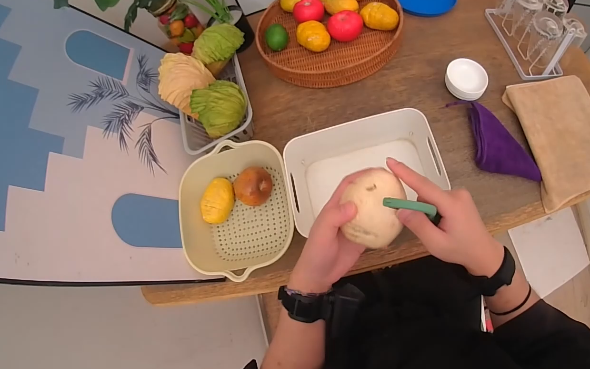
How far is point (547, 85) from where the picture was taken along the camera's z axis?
1.468ft

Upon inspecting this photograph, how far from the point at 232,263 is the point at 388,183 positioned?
379 millimetres

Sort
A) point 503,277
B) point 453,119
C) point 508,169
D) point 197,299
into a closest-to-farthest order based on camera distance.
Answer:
point 503,277, point 508,169, point 453,119, point 197,299

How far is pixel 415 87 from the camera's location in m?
0.562

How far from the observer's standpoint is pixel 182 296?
58.9cm

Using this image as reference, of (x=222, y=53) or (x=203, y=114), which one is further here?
(x=222, y=53)

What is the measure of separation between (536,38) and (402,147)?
0.414 m

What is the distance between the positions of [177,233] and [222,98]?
254mm

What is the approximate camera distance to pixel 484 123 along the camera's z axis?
46.4 centimetres

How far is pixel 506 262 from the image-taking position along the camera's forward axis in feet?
0.872

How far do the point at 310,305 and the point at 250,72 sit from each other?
1.880 feet

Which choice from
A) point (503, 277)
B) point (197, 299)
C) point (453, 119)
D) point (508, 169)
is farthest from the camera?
point (197, 299)

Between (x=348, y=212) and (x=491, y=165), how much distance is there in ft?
1.177

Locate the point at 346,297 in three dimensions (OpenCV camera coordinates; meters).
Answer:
(0.058, 0.133, 0.323)

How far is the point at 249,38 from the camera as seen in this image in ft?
2.295

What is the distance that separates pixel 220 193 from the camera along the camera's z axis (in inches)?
21.74

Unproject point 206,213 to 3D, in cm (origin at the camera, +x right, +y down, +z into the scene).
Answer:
(-17.5, 5.5, 55.8)

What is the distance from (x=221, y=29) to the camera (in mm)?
540

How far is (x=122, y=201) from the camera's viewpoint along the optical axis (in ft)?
1.479

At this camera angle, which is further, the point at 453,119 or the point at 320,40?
the point at 320,40

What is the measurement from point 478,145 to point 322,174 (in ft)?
1.006

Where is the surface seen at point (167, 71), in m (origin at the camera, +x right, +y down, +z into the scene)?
(-0.262, -0.222, 0.517)

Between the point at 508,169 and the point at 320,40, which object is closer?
the point at 508,169
